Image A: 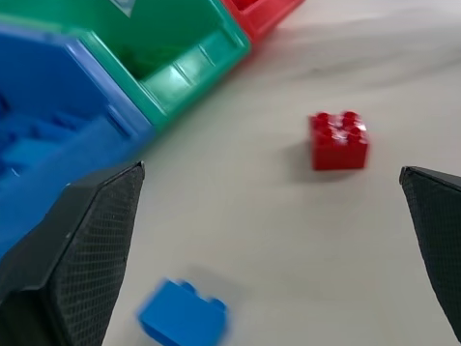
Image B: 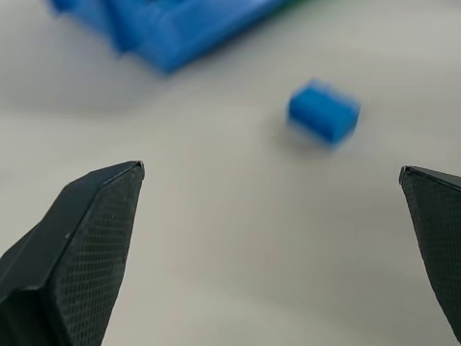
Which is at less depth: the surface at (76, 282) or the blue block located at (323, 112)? The surface at (76, 282).
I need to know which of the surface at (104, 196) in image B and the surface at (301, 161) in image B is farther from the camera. The surface at (301, 161) in image B.
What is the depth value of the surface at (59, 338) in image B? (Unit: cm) About 6.3 centimetres.
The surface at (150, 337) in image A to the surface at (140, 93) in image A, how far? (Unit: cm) About 13.0 centimetres.
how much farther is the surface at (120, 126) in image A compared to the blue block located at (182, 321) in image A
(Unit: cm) About 5.8 centimetres.
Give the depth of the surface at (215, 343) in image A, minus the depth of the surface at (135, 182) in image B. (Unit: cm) 5.6 centimetres.
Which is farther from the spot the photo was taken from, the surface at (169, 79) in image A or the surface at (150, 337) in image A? The surface at (169, 79) in image A.
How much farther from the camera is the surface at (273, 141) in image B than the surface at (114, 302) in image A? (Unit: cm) 11.9 centimetres.
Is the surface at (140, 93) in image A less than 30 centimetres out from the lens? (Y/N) Y.
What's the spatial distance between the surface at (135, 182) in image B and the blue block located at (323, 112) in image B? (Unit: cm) About 11.7 centimetres.
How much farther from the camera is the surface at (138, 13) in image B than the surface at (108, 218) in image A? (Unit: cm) 13.2 centimetres.
